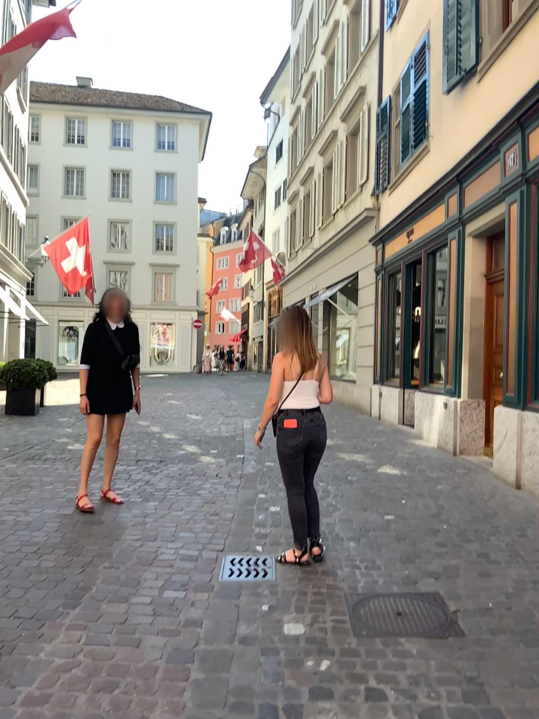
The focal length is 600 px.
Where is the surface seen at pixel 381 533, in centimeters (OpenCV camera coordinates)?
(77, 122, 415)

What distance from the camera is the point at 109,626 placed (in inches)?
107

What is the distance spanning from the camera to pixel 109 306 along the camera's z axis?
4.83 m

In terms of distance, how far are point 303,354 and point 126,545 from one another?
5.46ft

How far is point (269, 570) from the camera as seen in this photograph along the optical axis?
351 centimetres

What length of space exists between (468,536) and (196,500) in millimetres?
2124

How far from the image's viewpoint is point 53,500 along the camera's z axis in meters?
4.69

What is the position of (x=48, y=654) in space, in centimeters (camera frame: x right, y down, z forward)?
(-92, 122, 247)

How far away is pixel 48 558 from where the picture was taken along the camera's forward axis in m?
3.52

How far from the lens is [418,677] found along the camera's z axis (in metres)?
2.39

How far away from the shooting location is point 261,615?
9.57 feet

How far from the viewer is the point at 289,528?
412 centimetres

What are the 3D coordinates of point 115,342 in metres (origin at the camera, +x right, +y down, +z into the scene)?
(-1.24, -0.12, 4.77)

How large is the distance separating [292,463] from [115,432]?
1.83 meters

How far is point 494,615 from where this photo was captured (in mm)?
2947

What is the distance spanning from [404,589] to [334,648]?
0.79 meters

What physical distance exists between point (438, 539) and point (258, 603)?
5.06 feet
